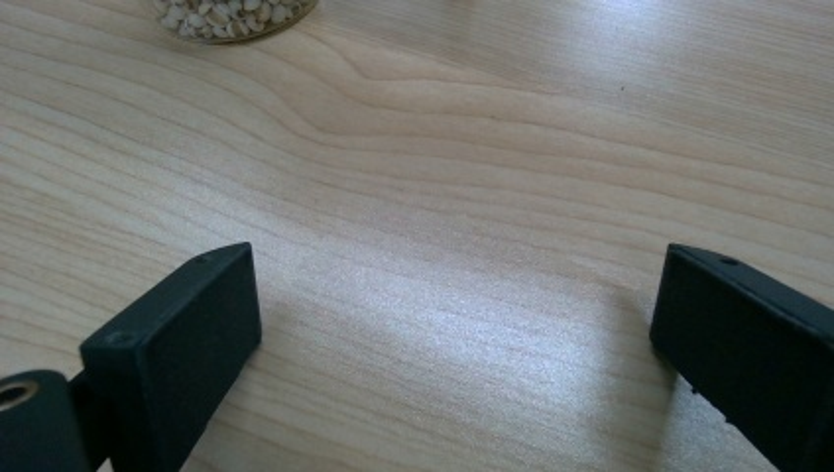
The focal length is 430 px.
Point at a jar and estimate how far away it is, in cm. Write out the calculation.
Location: (213, 22)
Opposite edges: (156, 21), (297, 21)
Apparent size = 297 - 156 = 141 px
Actual size ≈ 4.6 cm
Distance from the camera = focal length · actual size / apparent size = 430 · 4.6 / 141 = 14.0 cm
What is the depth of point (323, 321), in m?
0.100
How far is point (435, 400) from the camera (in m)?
0.092
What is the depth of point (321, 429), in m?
0.089
